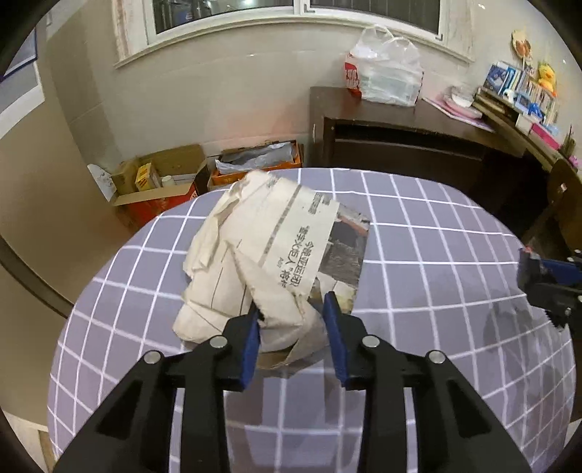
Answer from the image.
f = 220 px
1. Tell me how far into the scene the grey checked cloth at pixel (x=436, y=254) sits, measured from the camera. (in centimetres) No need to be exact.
16cm
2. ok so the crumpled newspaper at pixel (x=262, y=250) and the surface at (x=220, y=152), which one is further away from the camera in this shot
the surface at (x=220, y=152)
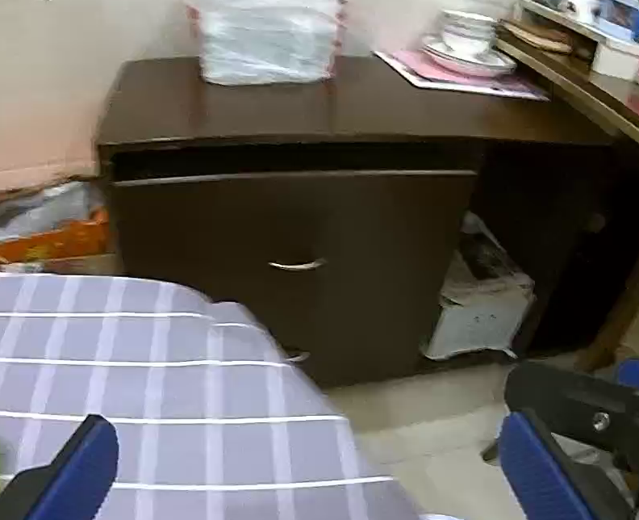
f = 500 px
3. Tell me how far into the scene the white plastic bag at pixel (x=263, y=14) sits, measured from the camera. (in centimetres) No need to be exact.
74cm
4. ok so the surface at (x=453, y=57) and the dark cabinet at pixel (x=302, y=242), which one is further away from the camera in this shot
the surface at (x=453, y=57)
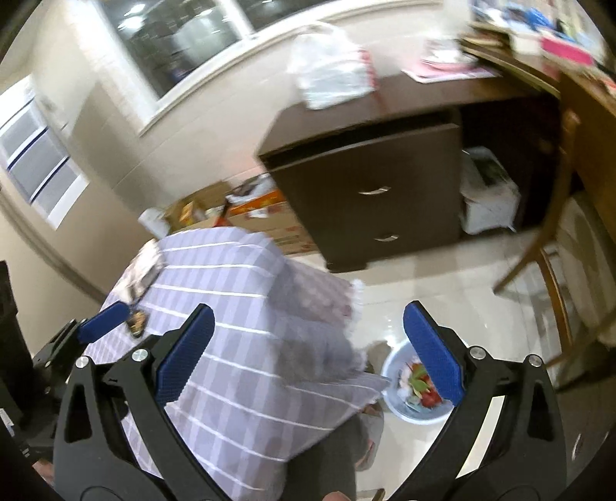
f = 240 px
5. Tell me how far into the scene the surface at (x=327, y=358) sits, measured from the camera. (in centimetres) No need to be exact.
31cm
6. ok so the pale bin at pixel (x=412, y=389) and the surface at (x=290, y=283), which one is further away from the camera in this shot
the pale bin at pixel (x=412, y=389)
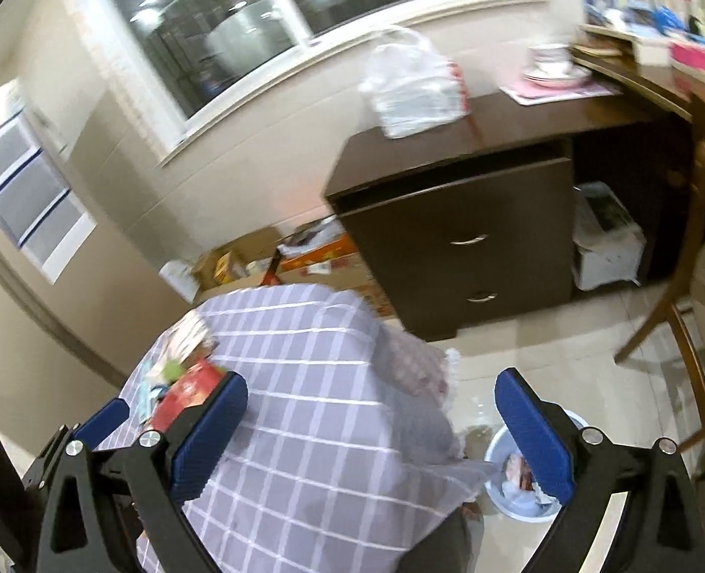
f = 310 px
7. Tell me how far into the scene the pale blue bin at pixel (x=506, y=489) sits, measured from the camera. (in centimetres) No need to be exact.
60cm
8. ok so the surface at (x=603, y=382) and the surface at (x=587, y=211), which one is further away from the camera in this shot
the surface at (x=587, y=211)
